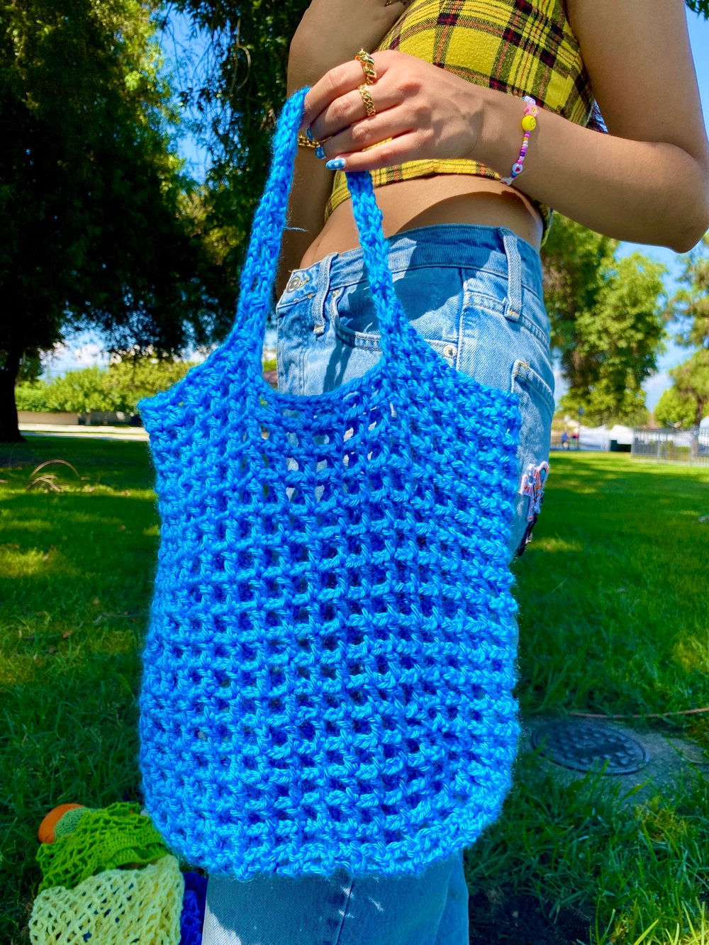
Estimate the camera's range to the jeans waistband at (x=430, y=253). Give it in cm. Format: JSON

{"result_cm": 72.1}

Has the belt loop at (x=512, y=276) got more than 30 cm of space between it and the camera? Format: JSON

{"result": true}

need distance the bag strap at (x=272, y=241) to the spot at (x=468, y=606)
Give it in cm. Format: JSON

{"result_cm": 30.4}

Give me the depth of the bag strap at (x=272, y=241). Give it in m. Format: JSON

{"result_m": 0.665}

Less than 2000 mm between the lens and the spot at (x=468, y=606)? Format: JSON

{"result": true}

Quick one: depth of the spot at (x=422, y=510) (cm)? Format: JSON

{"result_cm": 64.7}

